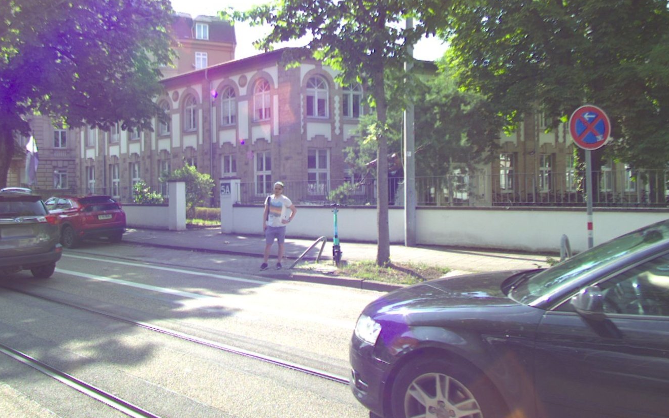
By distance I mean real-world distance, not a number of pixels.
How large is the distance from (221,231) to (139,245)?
9.82 ft

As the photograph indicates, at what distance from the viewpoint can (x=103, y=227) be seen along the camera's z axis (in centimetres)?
1491

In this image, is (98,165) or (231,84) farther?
(98,165)

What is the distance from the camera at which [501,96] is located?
785 inches

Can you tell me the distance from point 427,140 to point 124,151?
69.5 ft

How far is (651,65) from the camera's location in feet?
53.1

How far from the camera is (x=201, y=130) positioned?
27.0 metres

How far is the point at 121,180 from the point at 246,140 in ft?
38.1

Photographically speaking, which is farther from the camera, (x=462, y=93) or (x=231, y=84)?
(x=231, y=84)

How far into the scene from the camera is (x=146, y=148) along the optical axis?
1175 inches

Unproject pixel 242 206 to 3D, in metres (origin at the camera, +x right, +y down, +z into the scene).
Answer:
(-3.14, -0.09, 16.96)

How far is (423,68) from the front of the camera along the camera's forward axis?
9.04 meters

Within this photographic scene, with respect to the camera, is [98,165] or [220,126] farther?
[98,165]

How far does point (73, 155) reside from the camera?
42.7 metres

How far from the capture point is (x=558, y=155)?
31541 millimetres

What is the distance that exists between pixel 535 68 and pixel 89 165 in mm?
28573

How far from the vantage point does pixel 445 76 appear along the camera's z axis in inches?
765

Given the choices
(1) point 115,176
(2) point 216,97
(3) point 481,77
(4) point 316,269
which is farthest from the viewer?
(1) point 115,176

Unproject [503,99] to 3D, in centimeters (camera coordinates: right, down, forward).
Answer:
(612, -391, 1936)

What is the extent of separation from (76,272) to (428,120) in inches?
527

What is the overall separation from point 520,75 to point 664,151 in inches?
220

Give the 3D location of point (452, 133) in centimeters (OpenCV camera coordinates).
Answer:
(412, -265, 1863)

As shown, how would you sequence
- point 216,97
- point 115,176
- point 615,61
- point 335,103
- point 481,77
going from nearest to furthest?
point 615,61, point 481,77, point 335,103, point 216,97, point 115,176
